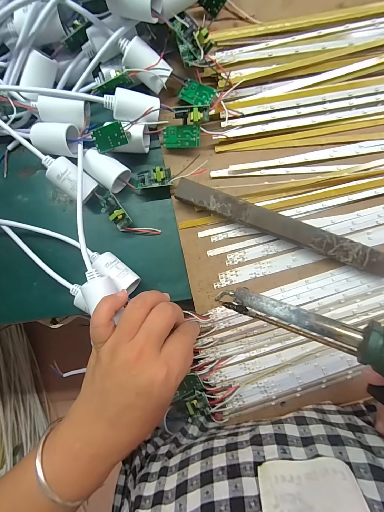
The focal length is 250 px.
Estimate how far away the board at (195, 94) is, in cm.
25.6
